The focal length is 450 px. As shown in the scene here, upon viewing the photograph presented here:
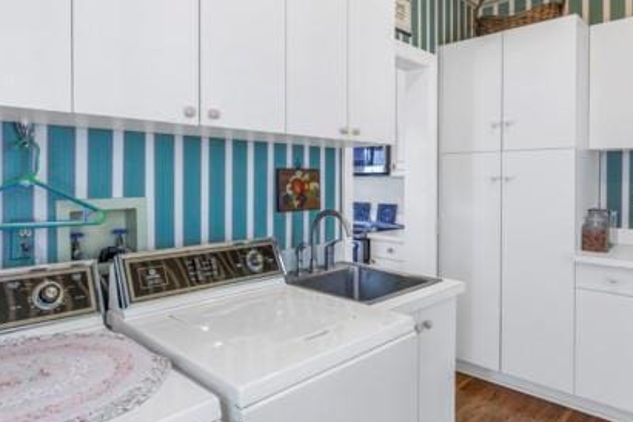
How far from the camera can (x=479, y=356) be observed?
120 inches

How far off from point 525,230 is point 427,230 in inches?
23.5

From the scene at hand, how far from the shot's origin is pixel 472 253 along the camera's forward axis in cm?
307

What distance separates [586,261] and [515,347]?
2.29 feet

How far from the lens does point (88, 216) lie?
1449 mm

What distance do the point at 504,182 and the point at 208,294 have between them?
2.13 m

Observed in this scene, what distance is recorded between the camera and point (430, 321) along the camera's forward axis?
1797 mm

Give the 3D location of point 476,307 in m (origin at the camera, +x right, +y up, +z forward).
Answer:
(1.05, -0.64, 3.07)

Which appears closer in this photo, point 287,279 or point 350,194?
point 287,279

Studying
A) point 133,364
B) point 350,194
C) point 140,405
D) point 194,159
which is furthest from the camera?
point 350,194

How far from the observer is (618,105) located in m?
2.71

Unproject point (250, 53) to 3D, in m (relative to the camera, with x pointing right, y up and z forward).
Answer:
(-0.23, 0.53, 1.48)

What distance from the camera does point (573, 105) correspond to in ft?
8.67

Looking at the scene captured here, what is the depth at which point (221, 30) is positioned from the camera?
4.55ft

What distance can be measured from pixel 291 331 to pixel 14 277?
778mm

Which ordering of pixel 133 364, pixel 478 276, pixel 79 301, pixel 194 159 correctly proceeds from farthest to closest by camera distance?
pixel 478 276 > pixel 194 159 > pixel 79 301 > pixel 133 364

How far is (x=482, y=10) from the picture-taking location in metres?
3.63

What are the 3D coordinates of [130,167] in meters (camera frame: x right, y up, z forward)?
(-0.67, 0.16, 1.55)

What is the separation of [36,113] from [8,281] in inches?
18.2

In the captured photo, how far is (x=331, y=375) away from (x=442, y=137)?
240 centimetres

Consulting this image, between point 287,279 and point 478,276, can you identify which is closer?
point 287,279

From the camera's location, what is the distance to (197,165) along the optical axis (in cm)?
175

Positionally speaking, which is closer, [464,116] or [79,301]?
[79,301]
